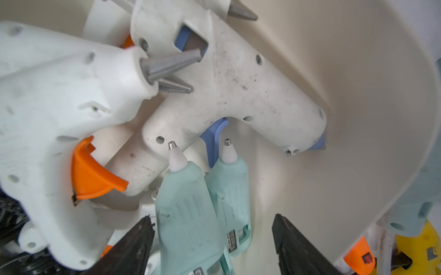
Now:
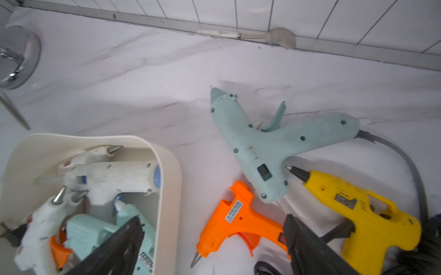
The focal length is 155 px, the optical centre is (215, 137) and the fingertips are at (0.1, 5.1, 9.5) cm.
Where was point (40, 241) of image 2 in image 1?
[57, 142]
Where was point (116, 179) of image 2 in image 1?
[270, 100]
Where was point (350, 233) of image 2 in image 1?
[401, 266]
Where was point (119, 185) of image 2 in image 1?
[265, 115]
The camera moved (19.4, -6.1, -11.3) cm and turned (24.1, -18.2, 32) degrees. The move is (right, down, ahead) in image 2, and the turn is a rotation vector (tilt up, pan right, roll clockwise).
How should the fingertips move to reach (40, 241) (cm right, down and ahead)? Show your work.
Same point in image 1: (57, 142)
Lens distortion: small
Corrected for the turn = (57, 142) rotated by (-24.1, 18.2, -32) degrees = (154, 272)
Disparity in x = 154 - 40 = 114 px
Pixels from centre = 154 - 215 = -61 px
Depth = (focal length * move right - pixels from centre * move ahead) / disparity = (155 * 19.4 - (-61) * (-11.3)) / 114 = (3007 - 689.3) / 114 = 2317.7 / 114 = 20.3 cm
Right of the camera ~ -23.1 cm
Down from the camera ~ 12.8 cm
From the fingertips = (right, down, depth) - fingertips = (-23.1, 12.8, 20.3) - (0.1, 5.1, 9.5) = (-23.2, 7.7, 10.8) cm
Between the fingers? no
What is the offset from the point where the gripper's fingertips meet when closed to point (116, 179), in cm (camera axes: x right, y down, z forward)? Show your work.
Same point in image 1: (270, 100)
Lens distortion: small
Corrected for the turn = (270, 100) rotated by (-24.1, 18.2, -32) degrees = (313, 122)
Disparity in x = 313 - 116 = 197 px
Pixels from centre = 313 - 215 = 98 px
Depth = (focal length * move right - pixels from centre * move ahead) / disparity = (155 * 19.4 - 98 * (-11.3)) / 197 = (3007 - (-1107.4)) / 197 = 4114.4 / 197 = 20.9 cm
Right of the camera ~ -13.4 cm
Down from the camera ~ 5.3 cm
From the fingertips = (right, down, depth) - fingertips = (-13.4, 5.3, 20.9) - (0.1, 5.1, 9.5) = (-13.5, 0.2, 11.4) cm
Between the fingers? no
